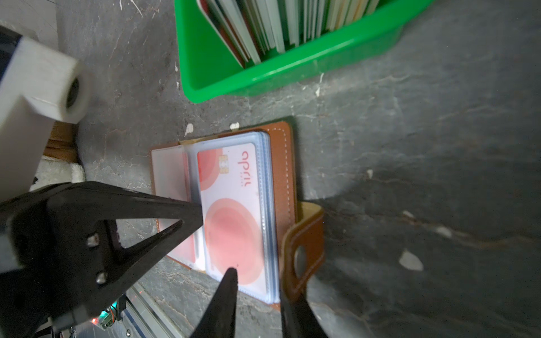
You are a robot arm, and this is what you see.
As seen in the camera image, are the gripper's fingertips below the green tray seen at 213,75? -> yes
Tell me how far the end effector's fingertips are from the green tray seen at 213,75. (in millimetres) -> 98
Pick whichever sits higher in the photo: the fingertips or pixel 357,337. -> the fingertips
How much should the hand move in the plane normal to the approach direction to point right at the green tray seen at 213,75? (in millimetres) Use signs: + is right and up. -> [-22, 84]
